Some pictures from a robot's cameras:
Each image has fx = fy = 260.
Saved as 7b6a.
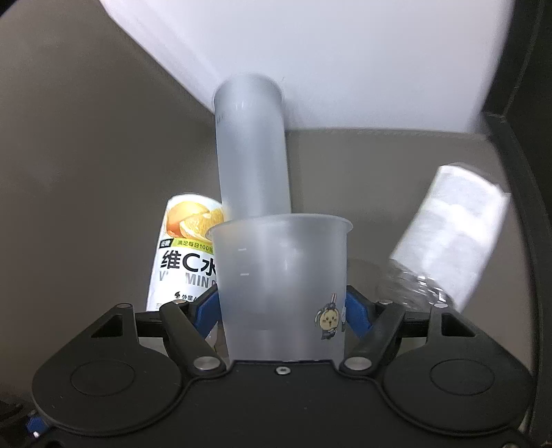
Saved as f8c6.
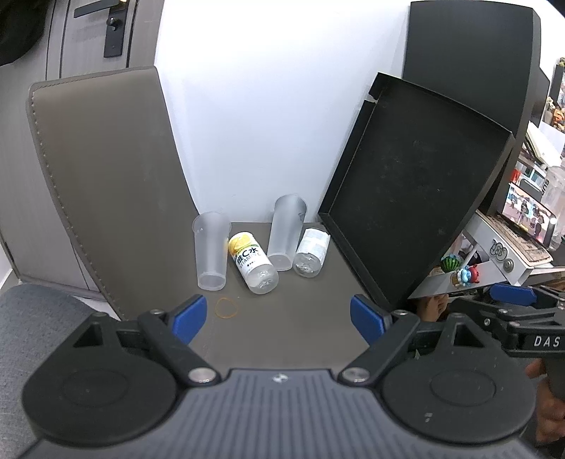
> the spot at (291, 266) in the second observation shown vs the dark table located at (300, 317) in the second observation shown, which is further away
spot at (291, 266) in the second observation shown
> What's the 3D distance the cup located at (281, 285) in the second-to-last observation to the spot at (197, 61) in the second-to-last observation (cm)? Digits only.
29.0
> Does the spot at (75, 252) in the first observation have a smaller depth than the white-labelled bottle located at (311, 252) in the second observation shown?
Yep.
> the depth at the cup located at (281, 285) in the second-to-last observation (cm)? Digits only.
10.6
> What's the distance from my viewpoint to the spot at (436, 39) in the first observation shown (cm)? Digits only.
15.8
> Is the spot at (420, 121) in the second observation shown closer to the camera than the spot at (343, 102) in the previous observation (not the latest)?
Nope.
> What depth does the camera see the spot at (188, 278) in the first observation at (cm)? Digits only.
19.0
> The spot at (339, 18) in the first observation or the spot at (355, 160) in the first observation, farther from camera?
spot at (355, 160) in the first observation
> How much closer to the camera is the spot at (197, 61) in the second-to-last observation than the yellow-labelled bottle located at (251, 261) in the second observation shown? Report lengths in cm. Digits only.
23.8
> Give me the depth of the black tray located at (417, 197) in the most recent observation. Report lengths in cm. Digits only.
43.5
